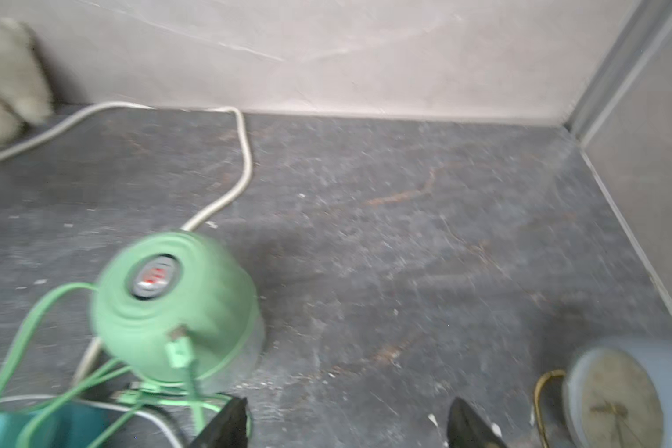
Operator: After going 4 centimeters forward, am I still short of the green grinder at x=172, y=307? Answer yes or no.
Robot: yes
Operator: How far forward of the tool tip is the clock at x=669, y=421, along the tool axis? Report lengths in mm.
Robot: approx. 37 millimeters
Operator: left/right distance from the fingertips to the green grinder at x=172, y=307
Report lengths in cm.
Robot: left 9.9 centimeters
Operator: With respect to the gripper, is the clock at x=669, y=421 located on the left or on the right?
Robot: right
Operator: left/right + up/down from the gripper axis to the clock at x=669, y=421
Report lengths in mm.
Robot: right 165 millimeters; down 58 millimeters
